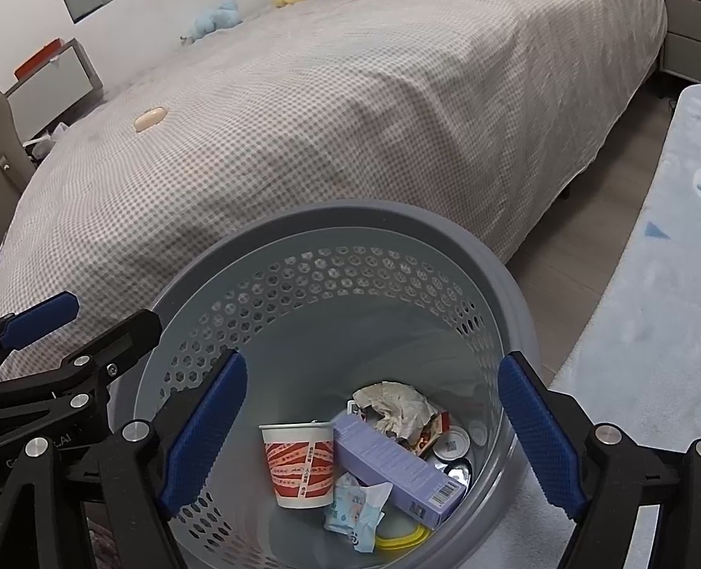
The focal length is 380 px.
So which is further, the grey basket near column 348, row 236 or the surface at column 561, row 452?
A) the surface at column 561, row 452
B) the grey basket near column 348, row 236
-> B
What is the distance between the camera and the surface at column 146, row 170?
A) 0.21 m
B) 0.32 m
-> B
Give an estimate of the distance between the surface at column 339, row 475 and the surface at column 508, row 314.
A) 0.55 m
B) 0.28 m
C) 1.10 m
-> B
